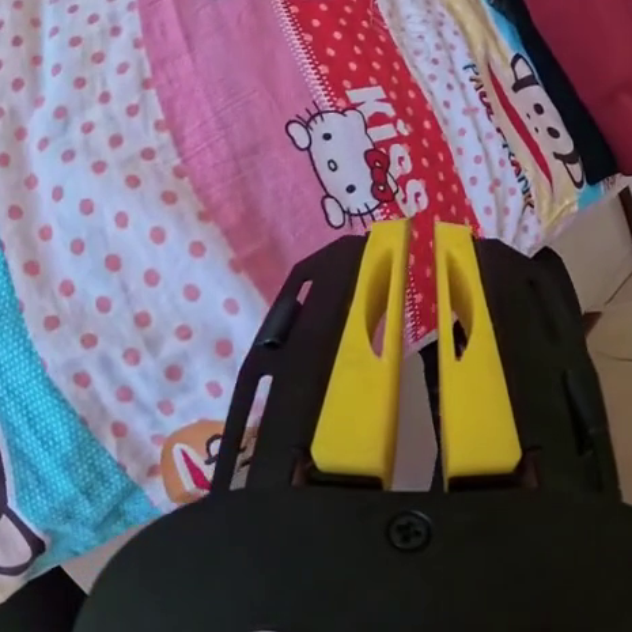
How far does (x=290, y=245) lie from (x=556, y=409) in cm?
19.0

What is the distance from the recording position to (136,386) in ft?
0.630

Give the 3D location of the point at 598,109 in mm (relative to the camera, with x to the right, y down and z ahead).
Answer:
(384, -280, 376)

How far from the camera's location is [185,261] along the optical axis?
7.93 inches

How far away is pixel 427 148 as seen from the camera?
0.954 feet

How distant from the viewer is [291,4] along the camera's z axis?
0.244 meters

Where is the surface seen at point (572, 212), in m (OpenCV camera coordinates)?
(0.334, -0.128, 0.412)

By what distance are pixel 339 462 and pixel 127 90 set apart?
0.232 m

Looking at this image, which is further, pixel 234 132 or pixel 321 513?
pixel 234 132

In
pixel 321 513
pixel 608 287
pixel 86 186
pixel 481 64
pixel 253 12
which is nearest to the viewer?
pixel 321 513

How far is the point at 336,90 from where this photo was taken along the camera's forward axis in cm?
25.4

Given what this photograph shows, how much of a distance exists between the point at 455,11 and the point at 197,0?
0.319 m

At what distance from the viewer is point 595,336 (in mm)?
1379

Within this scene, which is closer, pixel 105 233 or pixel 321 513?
pixel 321 513

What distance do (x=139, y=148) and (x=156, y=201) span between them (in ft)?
0.111

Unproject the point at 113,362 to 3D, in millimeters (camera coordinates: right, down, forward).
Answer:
(-102, 26, 186)

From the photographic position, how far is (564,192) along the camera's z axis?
398 millimetres

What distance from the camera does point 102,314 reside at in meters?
0.184

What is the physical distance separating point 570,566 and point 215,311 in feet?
0.620

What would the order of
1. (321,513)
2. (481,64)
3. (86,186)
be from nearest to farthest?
(321,513), (86,186), (481,64)

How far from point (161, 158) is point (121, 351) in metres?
0.105

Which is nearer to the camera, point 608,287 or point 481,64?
point 481,64

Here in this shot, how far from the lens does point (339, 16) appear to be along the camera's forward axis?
0.262 m
